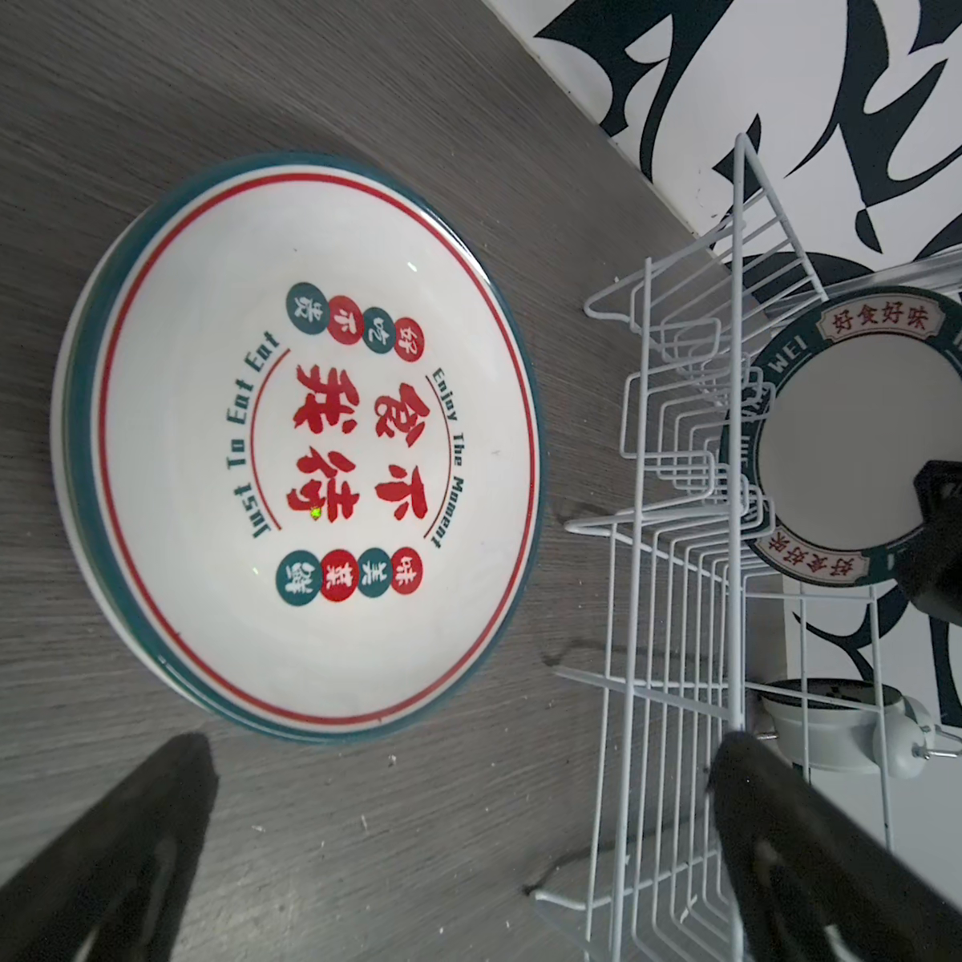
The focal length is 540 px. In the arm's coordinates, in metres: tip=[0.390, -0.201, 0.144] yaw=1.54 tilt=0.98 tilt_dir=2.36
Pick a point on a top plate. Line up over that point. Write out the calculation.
Top plate: pixel (300, 446)
Going straight down, the gripper lands at: (451, 766)
Gap right in the image ≈ 0.030 m, after correcting for the viewing angle (in raw pixels, the point is left of the landing spot)
Gap up in the image ≈ 0.077 m
Image right, in the arm's axes = (cos(yaw), sin(yaw)) = (cos(1.54), sin(1.54)) = (0.031, 1.000)
Image up, in the arm's axes = (-sin(yaw), cos(yaw)) = (-1.000, 0.031)
Move = gap right * image right + gap up * image up = 0.030 * (0.031, 1.000) + 0.077 * (-1.000, 0.031) = (-0.076, 0.032) m
Target = tip + move = (0.390, -0.201) + (-0.076, 0.032) = (0.314, -0.169) m
Length of the move = sqrt((-0.076)^2 + 0.032^2) = 0.082 m
Lined up before moving (within 0.02 m)? 0.082 >= 0.02, so no
